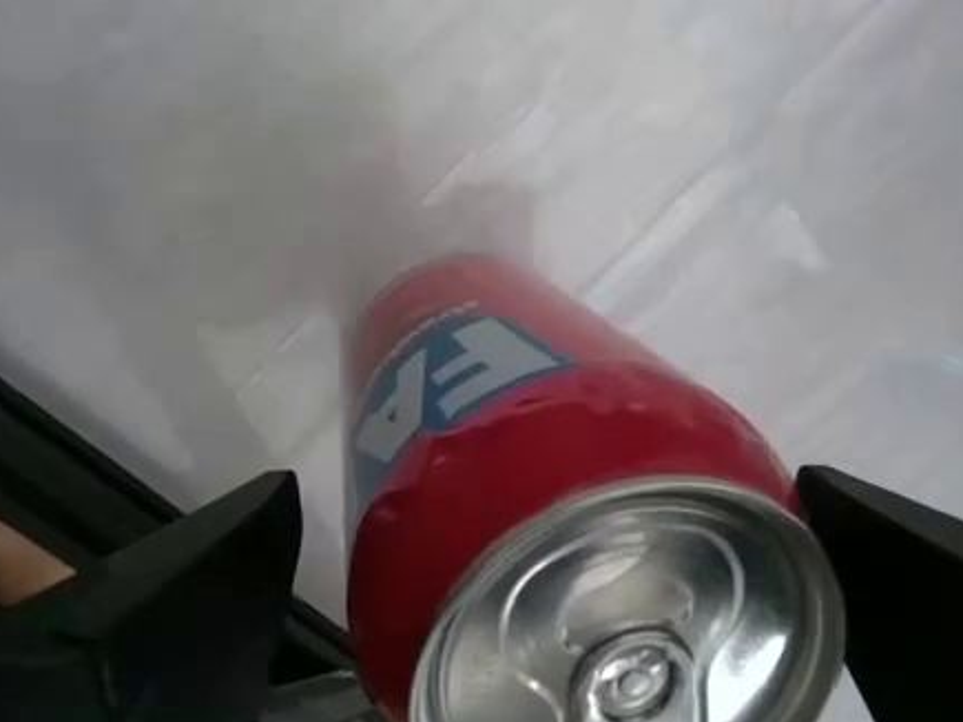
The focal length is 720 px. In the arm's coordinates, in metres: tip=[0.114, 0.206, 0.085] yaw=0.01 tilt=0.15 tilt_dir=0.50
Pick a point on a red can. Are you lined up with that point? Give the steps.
Red can: pixel (452, 477)
Spot straight below the gripper: (545, 515)
Gap right in the picture ≈ -0.015 m
Gap up in the picture ≈ 0.009 m
Picture right, in the arm's axes = (cos(yaw), sin(yaw)) = (cos(0.01), sin(0.01)) = (1.000, 0.010)
Picture up, in the arm's axes = (-sin(yaw), cos(yaw)) = (-0.010, 1.000)
Move = gap right * picture right + gap up * picture up = -0.015 * (1.000, 0.010) + 0.009 * (-0.010, 1.000) = (-0.015, 0.009) m
Goal = tip + move = (0.114, 0.206) + (-0.015, 0.009) = (0.099, 0.215) m
Length of the move = sqrt((-0.015)^2 + 0.009^2) = 0.017 m
Lined up (within 0.02 m)? 0.017 < 0.02, so yes
